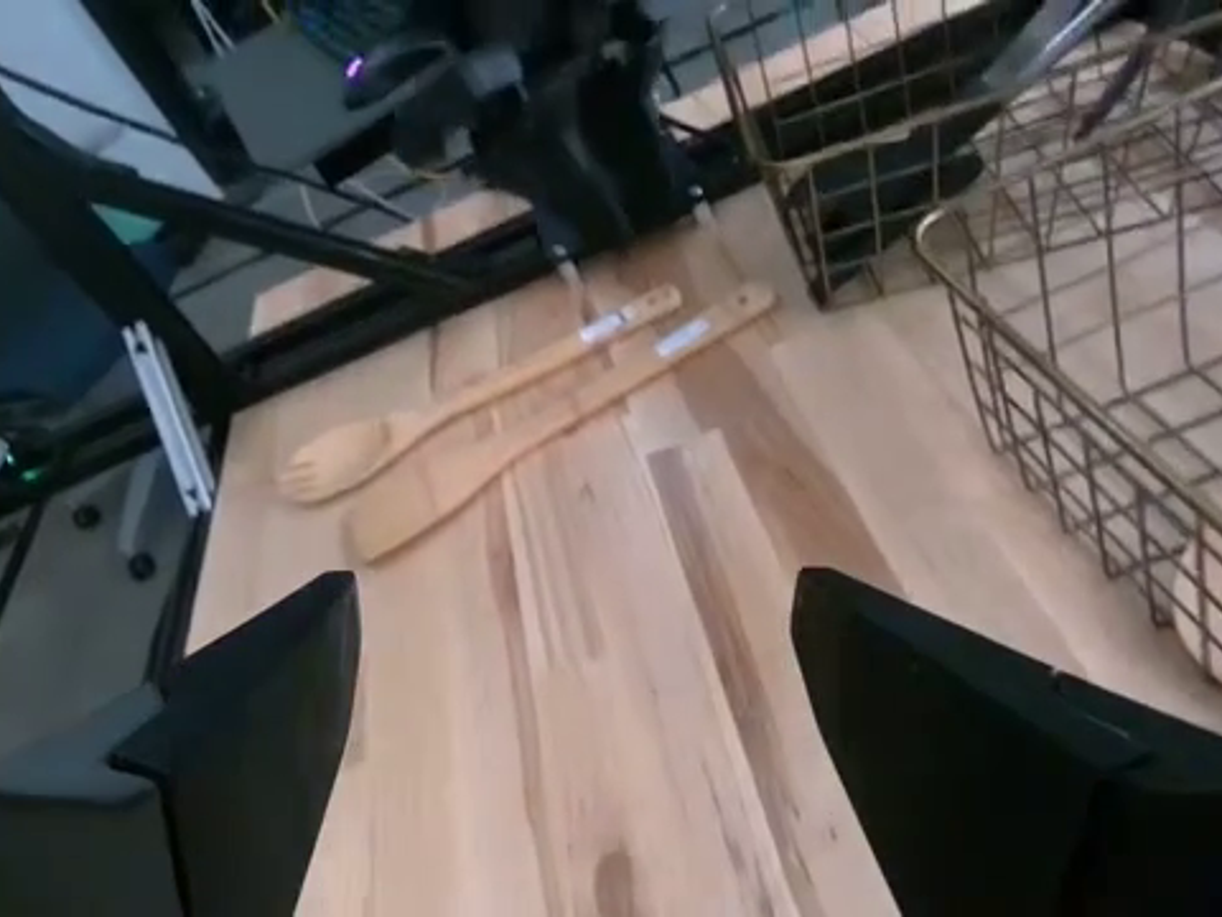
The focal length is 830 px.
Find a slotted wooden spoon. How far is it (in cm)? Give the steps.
Location: (334, 462)
Edges: (278, 490), (677, 290)
Size in pixels = sqrt((677 - 278)**2 + (490 - 290)**2) = 446 px
Real size ~ 30.8 cm
Distance from the camera = focal length * real size / size in pixels = 830 * 30.8 / 446 = 57.3 cm
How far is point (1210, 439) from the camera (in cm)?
34.5
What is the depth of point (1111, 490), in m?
0.348
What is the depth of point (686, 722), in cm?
35.8
